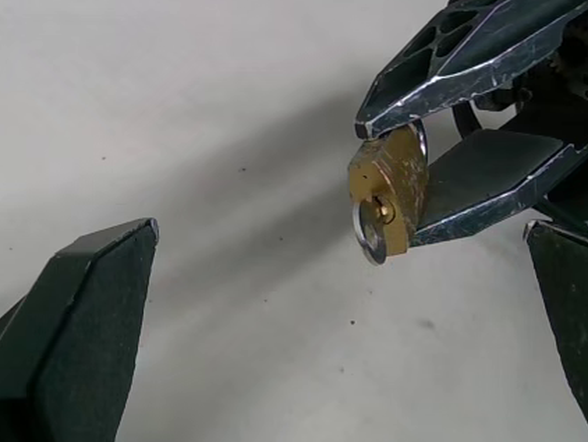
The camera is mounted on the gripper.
<question>Find the distance between the surface at (304, 71) and the camera. Use inches. Format: JSON</question>
<answer>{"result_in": 11.2}</answer>
<question>the surface at (227, 435) further than 10 in from cam
Format: JSON</question>
<answer>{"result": false}</answer>
<question>how about the surface at (244, 438), is it farther than 3 in from the camera
Format: JSON</question>
<answer>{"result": true}</answer>
<question>The surface at (385, 190): less than 2 in from camera? Format: JSON</question>
<answer>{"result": false}</answer>
<question>Say whether the surface at (307, 187) sits closer to the lens than the surface at (321, 360) does. Format: JSON</question>
<answer>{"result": false}</answer>
<question>I want to know how far the surface at (498, 84) is from the camera. Use inches. Format: JSON</question>
<answer>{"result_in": 4.3}</answer>
<question>Could you work out the distance between the surface at (244, 438) and the surface at (385, 190), in inches? Format: JSON</question>
<answer>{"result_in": 3.5}</answer>
